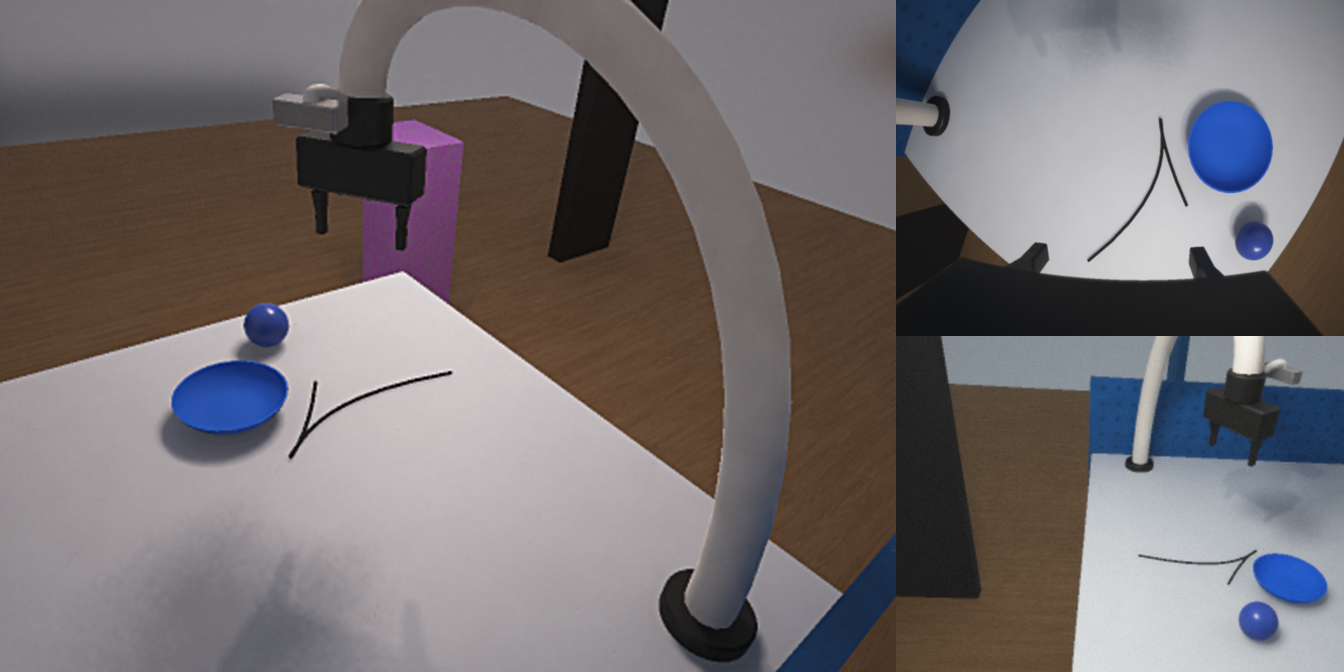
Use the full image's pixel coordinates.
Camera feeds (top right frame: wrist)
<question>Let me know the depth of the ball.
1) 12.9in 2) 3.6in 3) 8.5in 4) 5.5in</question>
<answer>1</answer>
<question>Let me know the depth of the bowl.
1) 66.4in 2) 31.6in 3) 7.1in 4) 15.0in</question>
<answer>4</answer>
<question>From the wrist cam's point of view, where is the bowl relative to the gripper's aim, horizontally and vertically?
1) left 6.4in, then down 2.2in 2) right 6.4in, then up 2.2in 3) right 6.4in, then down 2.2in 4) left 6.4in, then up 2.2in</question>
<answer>2</answer>
